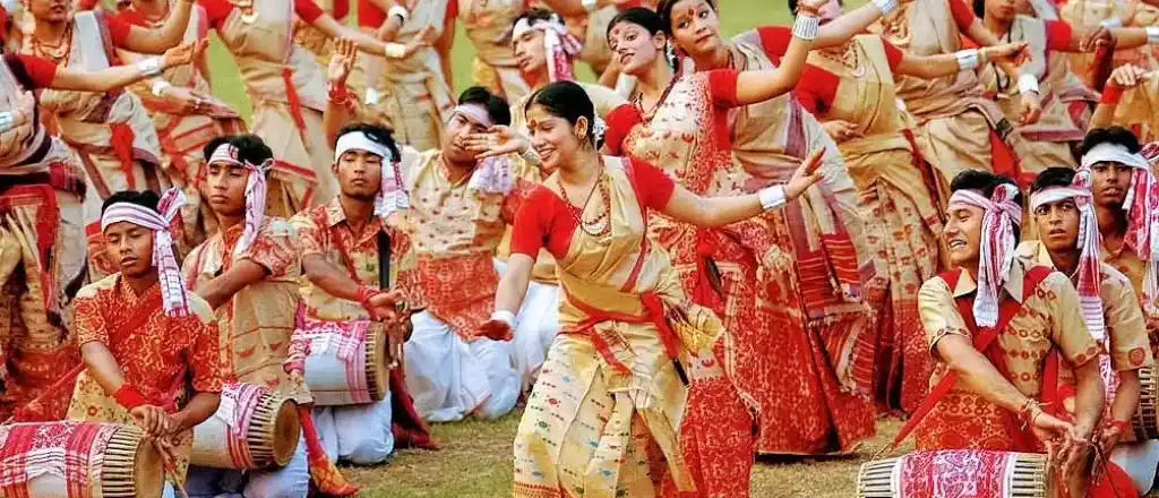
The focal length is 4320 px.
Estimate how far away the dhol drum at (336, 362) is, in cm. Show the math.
Edges: (291, 351), (390, 352)
Physical span: about 30.9 cm
Span in the image = sqrt((390 - 291)^2 + (352 - 351)^2) = 99 px
Distance from the camera = focal length * physical span / span in the image = 4320 * 30.9 / 99 = 1348.4 cm
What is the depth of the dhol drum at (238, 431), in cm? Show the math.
Edges: (193, 430), (300, 430)
Physical span: about 29.8 cm
Span in the image = 300 - 193 = 107 px
Distance from the camera = focal length * physical span / span in the image = 4320 * 29.8 / 107 = 1203.1 cm
